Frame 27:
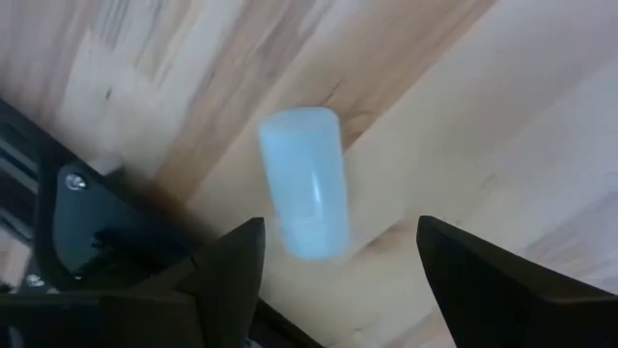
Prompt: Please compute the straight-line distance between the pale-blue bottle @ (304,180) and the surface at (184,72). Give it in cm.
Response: About 8 centimeters

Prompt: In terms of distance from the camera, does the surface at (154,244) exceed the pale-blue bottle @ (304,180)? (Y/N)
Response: Y

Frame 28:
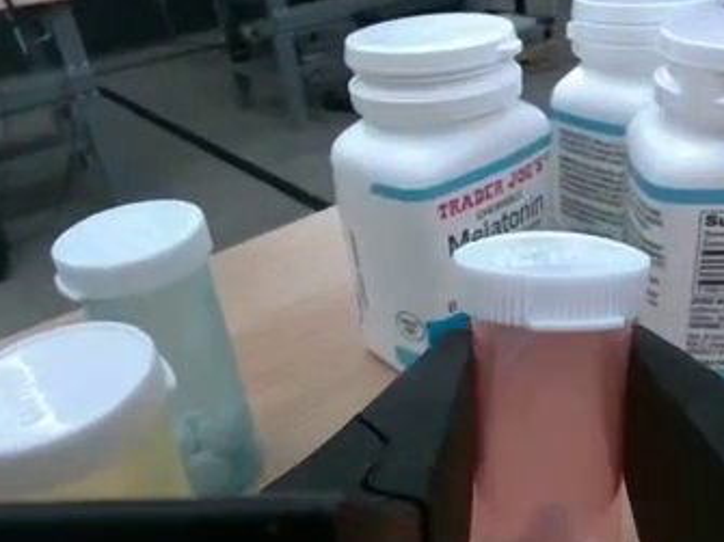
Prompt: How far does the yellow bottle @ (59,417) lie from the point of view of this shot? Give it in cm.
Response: About 10 centimeters

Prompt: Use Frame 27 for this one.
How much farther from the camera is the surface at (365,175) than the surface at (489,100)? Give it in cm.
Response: About 3 centimeters

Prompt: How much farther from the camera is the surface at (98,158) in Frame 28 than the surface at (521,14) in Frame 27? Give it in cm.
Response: 311 centimeters

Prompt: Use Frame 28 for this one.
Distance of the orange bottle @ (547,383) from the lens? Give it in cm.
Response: About 9 centimeters

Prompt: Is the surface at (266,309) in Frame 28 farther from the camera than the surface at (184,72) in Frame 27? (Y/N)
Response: Y

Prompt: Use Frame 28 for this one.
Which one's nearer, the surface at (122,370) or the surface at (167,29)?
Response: The surface at (122,370)

